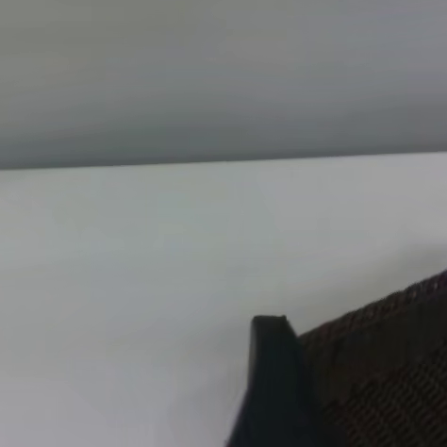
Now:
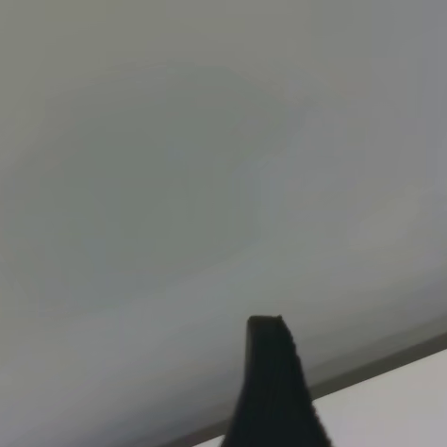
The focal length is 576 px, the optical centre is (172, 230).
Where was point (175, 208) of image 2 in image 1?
out of view
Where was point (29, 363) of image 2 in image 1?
[34, 40]
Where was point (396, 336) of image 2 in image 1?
[307, 147]
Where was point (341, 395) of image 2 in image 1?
[253, 163]
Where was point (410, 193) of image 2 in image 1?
[362, 19]
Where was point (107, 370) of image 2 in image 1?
[89, 76]
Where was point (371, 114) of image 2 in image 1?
out of view
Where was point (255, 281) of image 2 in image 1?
[226, 46]
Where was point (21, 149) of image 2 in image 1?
out of view
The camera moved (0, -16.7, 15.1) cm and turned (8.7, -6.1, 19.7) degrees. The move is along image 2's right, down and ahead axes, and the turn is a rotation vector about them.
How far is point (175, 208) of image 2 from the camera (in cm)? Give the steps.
In image 1: out of view, so can't triangulate
Estimated depth ~ 43.0 cm
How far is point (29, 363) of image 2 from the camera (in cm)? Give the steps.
In image 1: (34, 40)
Lens distortion: small
Corrected for the turn = (34, 40) rotated by (-8.7, 6.1, -19.7) degrees = (62, 178)
Disparity in y = 178 - 363 = -185 px
Pixels from centre = 178 - 230 = -52 px
Depth = (focal length * move down - pixels from centre * move ahead) / disparity = (576 * (-16.7) - (-52) * 15.1) / (-185) = (-9619.2 - (-785.2)) / (-185) = -8834 / (-185) = 47.8 cm
